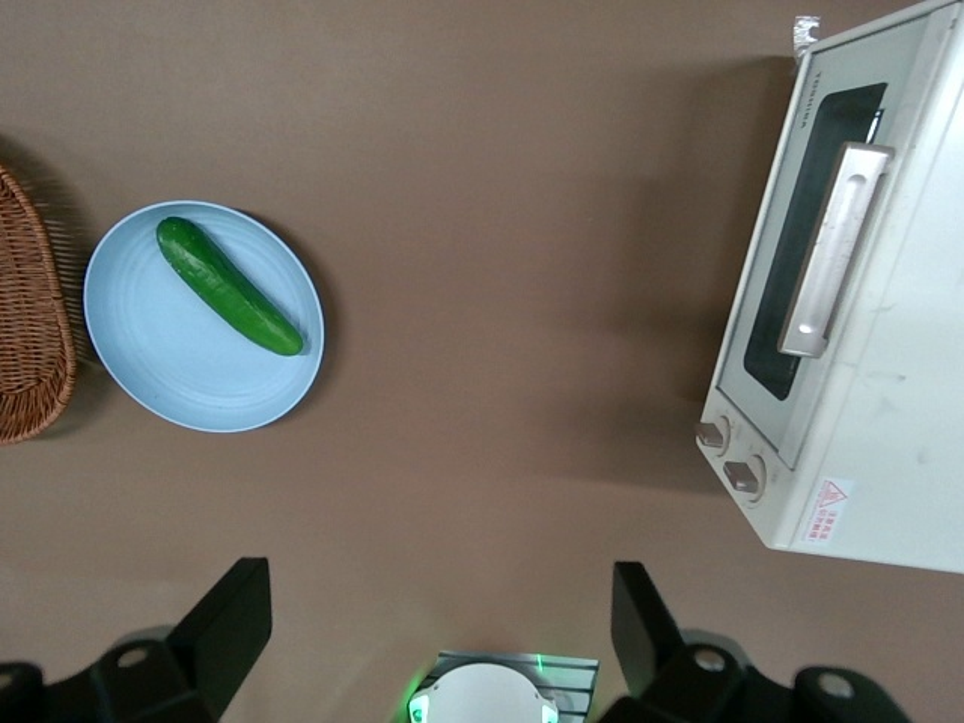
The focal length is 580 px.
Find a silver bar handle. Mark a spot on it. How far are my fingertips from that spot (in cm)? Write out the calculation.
Where the fingertips would meet: pixel (452, 561), depth ~ 15.5 cm
Silver bar handle: pixel (862, 164), depth ~ 34.1 cm
Ahead = object depth - fingertip depth = 34.1 - 15.5 = 18.6 cm
Right of the fingertips ~ 23.1 cm
Down from the fingertips ~ -17.1 cm
Total distance = sqrt(ahead**2 + right**2 + down**2) = sqrt(18.6**2 + 23.1**2 + (-17.1)**2) = 34.2 cm
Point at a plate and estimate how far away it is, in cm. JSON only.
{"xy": [169, 350], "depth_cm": 57.2}
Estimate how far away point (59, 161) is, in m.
0.517
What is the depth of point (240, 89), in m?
0.499
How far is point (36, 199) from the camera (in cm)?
52.8
